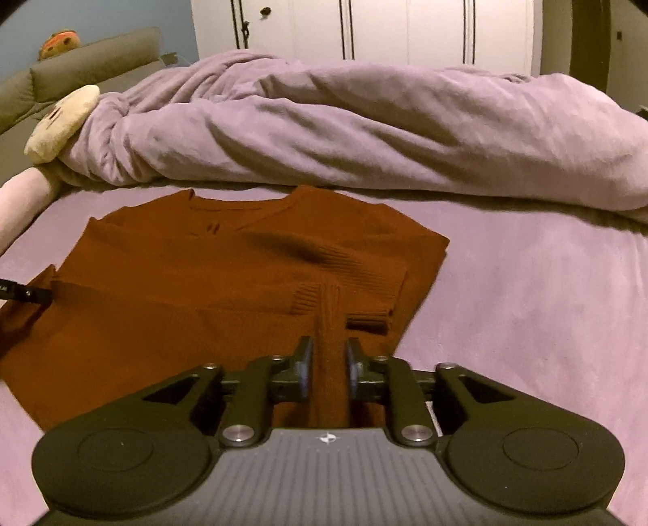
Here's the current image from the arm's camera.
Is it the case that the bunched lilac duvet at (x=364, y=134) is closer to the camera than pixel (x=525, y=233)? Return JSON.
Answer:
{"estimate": false}
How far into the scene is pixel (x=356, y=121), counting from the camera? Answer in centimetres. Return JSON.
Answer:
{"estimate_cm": 33.8}
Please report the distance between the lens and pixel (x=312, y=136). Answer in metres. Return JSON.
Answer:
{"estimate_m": 0.351}
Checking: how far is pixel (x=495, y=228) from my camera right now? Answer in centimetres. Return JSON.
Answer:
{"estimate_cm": 28.0}
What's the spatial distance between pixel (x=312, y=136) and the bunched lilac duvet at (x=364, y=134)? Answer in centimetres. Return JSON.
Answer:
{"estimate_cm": 6.6}
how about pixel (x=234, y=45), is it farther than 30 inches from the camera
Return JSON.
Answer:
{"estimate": true}
